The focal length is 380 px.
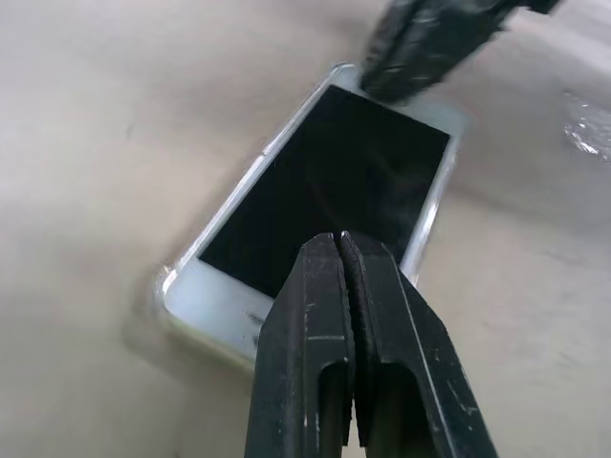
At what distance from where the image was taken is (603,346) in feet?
0.375

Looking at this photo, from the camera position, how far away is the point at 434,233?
12.8 centimetres

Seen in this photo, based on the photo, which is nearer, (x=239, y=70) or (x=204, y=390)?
(x=204, y=390)

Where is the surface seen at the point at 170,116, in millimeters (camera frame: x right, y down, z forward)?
(-49, -41, 136)

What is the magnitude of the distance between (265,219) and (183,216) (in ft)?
0.082

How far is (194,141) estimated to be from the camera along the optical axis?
5.19 inches

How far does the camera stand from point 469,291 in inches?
4.64

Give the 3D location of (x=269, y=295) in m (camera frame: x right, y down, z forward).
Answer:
(-0.010, 0.018, 0.103)

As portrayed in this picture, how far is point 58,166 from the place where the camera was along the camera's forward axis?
116 millimetres

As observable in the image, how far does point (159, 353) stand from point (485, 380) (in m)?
0.087

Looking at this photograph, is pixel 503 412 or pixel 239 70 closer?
pixel 503 412

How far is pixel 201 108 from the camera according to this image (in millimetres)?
140

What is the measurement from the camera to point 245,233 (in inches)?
4.49

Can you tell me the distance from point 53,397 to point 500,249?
0.135m

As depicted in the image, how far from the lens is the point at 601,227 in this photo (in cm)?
14.3

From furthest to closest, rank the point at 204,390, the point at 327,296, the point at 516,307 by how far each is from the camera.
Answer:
the point at 516,307 > the point at 204,390 > the point at 327,296

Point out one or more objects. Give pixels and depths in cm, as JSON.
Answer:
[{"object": "case", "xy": [168, 286], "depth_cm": 10.2}]
